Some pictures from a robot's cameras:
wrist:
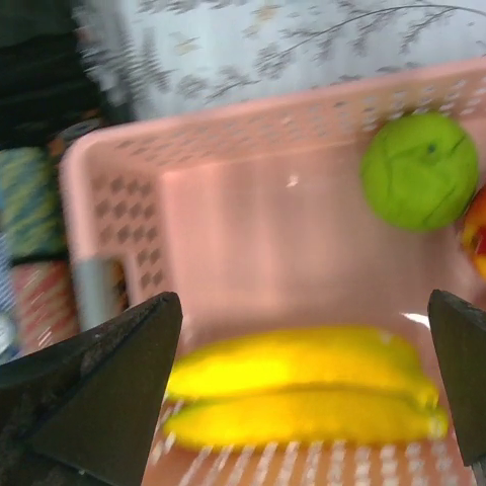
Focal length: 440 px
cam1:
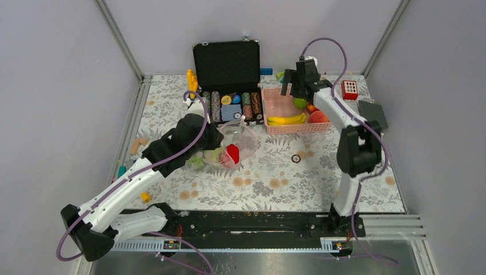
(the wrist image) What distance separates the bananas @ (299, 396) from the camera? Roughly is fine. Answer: About 264 mm
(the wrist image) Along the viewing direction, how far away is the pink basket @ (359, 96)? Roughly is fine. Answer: About 219 mm
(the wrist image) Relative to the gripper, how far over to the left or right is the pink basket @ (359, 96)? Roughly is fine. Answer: 27 mm to the right
